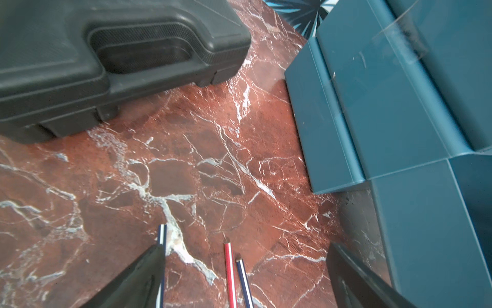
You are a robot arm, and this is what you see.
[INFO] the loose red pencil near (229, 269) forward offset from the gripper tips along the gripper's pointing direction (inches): 1.5
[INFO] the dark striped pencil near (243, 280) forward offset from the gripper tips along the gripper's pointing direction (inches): 1.4
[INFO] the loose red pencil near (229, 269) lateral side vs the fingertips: left
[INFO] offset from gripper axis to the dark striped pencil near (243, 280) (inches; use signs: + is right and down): -0.1, +3.5
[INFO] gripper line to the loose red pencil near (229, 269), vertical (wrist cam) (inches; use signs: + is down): +3.1
